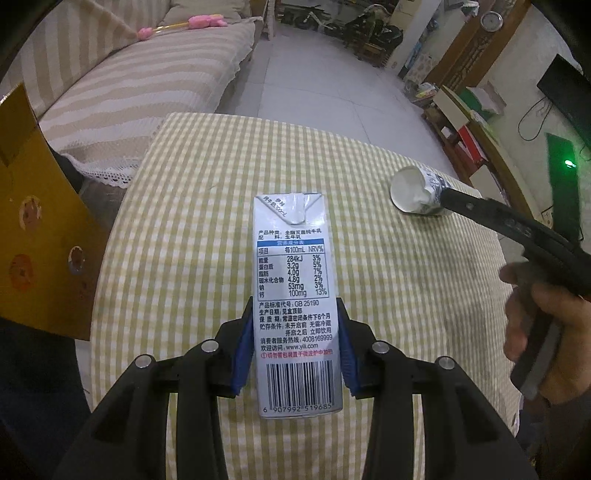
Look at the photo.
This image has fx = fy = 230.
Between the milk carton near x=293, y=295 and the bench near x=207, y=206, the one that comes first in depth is the milk carton.
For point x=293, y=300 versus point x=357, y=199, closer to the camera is point x=293, y=300.
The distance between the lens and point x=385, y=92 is 159.7 cm.
